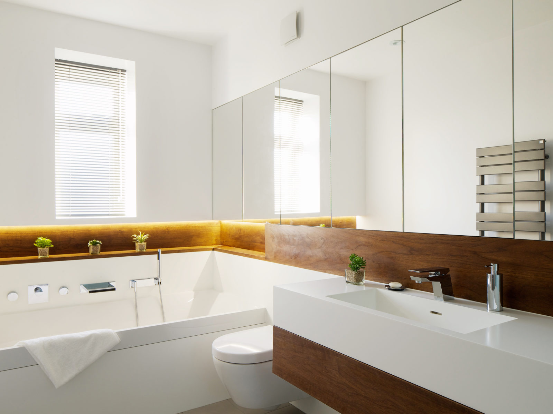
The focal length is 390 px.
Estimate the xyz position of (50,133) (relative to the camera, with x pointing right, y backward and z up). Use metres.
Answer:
(-1.69, -2.93, 0.55)

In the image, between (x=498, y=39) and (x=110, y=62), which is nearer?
(x=498, y=39)

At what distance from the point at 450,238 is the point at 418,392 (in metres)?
0.65

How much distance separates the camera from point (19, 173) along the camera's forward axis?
2816 mm

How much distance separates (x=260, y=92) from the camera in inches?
112

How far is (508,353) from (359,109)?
54.0 inches

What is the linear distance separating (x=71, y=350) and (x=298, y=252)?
1.34 meters

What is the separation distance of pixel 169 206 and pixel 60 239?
0.87 meters

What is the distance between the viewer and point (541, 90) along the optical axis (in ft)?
4.17

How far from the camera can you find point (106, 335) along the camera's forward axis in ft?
6.97

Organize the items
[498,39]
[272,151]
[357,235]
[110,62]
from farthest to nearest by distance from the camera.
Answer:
[110,62]
[272,151]
[357,235]
[498,39]

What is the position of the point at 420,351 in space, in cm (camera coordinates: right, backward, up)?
(42, -113, -42)

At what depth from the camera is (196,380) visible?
7.88 feet

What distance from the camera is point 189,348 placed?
94.2 inches

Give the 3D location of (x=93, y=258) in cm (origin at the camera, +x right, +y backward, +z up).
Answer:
(-140, -300, -40)

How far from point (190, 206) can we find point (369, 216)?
1.99 metres

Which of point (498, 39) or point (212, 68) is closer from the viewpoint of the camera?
point (498, 39)

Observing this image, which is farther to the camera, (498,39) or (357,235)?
(357,235)

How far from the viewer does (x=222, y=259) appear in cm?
329

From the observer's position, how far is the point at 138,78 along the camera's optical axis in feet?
10.7

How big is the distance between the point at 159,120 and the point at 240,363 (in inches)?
86.6

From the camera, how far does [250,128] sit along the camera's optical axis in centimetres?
301

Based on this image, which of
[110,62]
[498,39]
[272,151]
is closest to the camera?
[498,39]
